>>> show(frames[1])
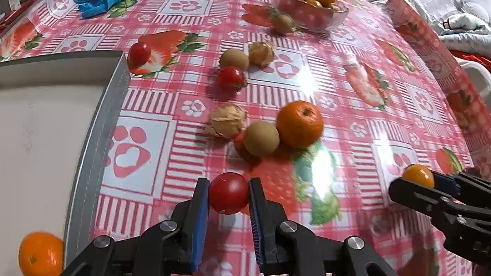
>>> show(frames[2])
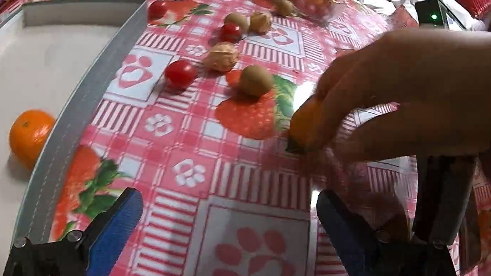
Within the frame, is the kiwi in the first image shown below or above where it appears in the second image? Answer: below
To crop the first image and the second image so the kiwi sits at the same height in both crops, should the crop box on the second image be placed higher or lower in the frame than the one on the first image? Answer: higher
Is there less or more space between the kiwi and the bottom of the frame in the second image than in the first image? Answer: more
